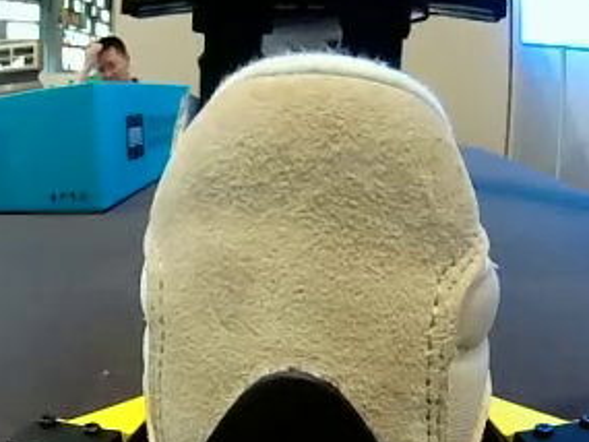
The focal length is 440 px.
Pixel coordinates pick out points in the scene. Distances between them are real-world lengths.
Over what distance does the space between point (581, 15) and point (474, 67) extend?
65.4 centimetres

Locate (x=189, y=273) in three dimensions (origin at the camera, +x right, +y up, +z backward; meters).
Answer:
(-0.016, -0.008, -0.066)

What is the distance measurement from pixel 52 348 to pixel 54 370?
2.3cm

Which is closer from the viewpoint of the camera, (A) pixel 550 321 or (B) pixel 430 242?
(B) pixel 430 242

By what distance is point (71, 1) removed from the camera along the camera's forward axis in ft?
17.340

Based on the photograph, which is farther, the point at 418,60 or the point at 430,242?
the point at 418,60

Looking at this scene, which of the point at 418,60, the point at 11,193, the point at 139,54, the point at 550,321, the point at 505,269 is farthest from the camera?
the point at 139,54

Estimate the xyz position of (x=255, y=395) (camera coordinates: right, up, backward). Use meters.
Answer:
(-0.006, -0.024, -0.058)

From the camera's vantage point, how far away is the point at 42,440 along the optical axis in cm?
6.4

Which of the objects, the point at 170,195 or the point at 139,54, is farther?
the point at 139,54

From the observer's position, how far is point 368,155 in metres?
0.061

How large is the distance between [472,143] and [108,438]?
90.75 inches

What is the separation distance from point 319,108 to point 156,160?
1.905 ft

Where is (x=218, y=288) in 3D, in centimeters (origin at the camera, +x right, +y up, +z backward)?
(-1.1, -1.0, -6.4)

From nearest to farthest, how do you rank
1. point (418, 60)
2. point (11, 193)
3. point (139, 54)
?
point (11, 193)
point (418, 60)
point (139, 54)

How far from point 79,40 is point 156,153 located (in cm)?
626.3

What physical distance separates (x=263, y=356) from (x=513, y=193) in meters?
0.565

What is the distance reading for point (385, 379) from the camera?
60 millimetres

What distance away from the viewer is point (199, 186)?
66 mm

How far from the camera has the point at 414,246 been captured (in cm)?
6.2

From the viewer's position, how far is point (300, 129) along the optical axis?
0.062 m

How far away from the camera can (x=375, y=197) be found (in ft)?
0.202

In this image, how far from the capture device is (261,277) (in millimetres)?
63
